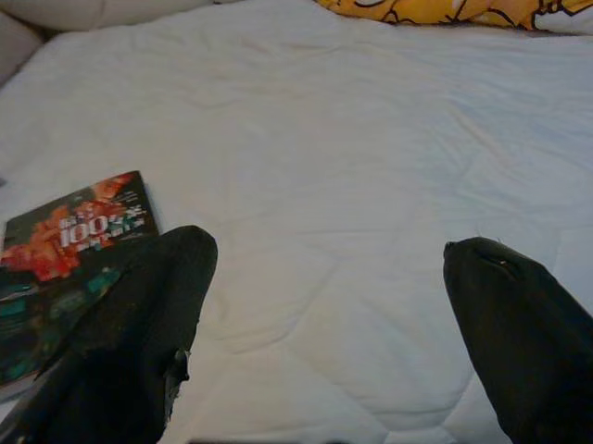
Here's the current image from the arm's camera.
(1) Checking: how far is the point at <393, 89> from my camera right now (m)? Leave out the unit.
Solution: 0.556
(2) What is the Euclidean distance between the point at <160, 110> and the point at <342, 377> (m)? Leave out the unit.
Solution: 0.491
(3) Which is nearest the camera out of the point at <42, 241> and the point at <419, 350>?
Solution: point at <419, 350>
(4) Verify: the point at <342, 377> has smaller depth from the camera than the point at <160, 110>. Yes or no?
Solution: Yes.
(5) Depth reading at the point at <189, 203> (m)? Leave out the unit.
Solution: 0.408
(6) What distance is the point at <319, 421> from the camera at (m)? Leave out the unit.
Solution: 0.261
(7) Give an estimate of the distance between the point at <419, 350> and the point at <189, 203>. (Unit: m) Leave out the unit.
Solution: 0.270
